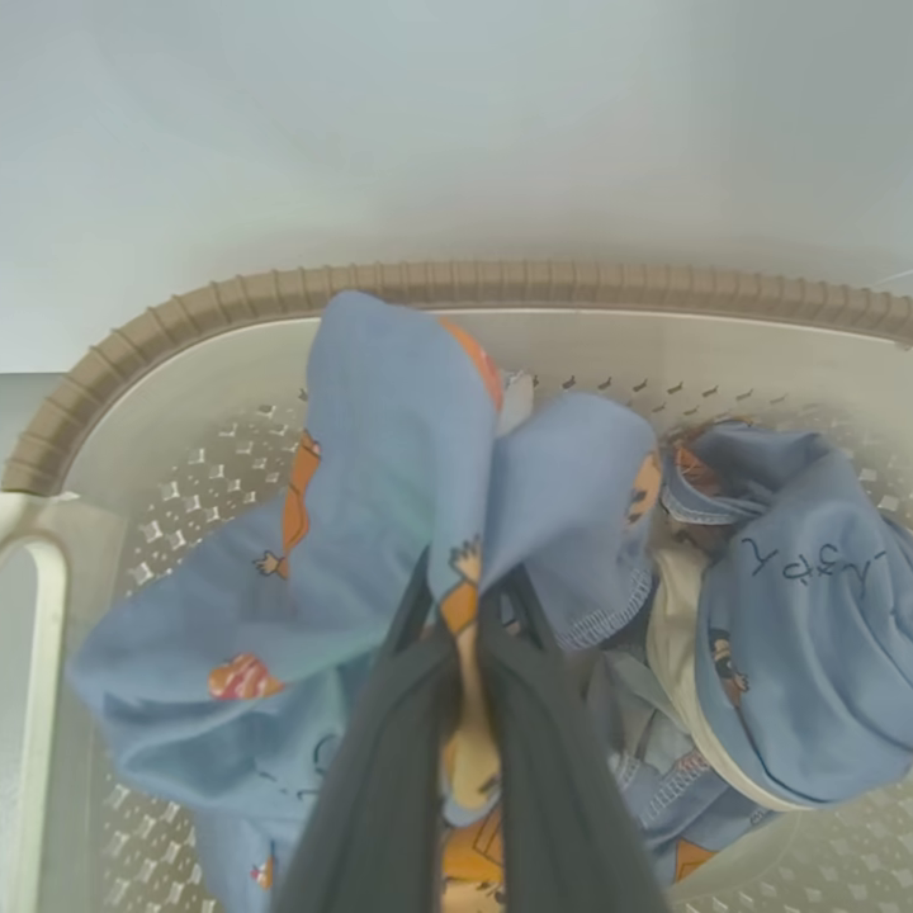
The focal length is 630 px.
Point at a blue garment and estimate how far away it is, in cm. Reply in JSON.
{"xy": [828, 673], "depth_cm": 18.0}
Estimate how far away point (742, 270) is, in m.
0.178
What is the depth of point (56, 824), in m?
0.141
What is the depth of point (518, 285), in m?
0.171
